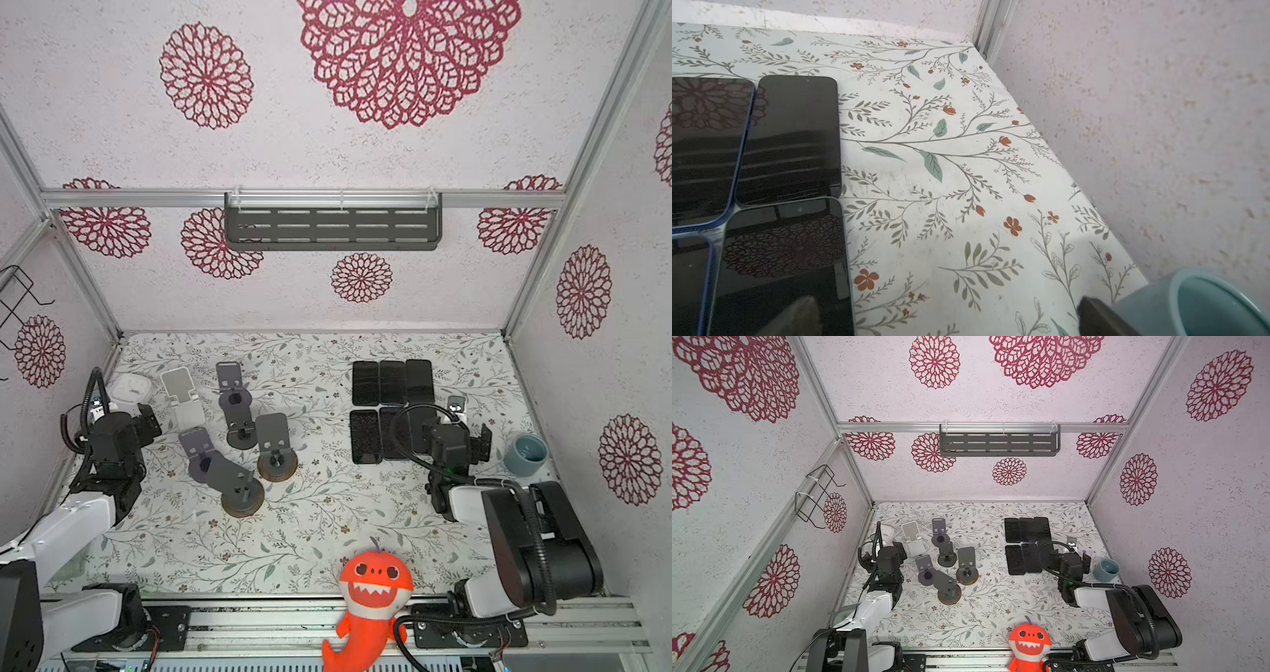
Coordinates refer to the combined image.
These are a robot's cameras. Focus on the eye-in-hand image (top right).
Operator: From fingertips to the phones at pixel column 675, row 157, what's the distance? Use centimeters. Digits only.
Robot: 23.7
